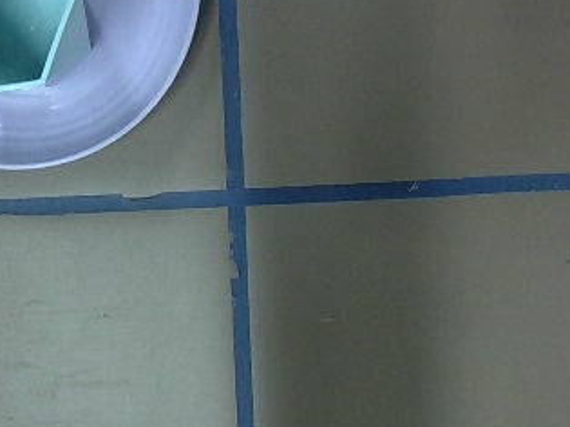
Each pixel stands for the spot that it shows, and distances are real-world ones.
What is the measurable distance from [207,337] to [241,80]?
5.85 inches

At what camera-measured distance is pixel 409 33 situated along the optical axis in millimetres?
475

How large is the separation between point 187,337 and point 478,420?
0.182 m

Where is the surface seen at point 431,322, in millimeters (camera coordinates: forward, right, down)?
(493, 86, 65)

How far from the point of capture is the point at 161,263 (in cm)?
48.0

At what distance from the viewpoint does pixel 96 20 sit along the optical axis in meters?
0.460

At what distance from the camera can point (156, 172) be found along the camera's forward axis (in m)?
0.475

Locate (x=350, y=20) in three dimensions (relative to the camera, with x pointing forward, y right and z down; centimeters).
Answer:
(47.2, 3.6, -10.6)

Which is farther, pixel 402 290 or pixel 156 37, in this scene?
pixel 402 290

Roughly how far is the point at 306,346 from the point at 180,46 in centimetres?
18.5

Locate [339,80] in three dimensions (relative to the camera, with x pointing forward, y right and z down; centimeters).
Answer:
(47.5, 3.0, -7.4)

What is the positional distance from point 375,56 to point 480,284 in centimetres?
14.5

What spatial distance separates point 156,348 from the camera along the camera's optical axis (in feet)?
1.592

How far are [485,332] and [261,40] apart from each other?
0.699ft

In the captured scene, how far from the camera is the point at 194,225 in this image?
479 mm

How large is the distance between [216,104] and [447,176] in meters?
0.138

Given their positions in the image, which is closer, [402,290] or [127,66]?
[127,66]

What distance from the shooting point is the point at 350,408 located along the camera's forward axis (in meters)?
0.495

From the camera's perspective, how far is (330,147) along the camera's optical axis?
1.572ft

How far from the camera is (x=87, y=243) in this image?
1.565 feet
